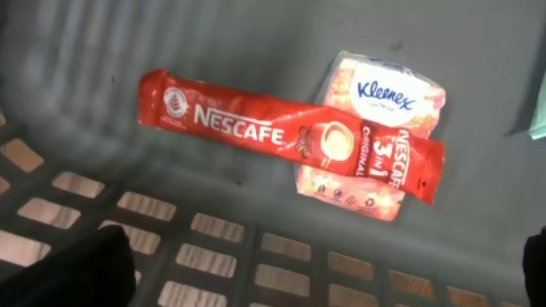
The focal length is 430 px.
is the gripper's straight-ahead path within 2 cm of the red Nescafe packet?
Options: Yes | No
No
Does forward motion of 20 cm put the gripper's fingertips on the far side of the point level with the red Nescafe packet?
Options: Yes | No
Yes
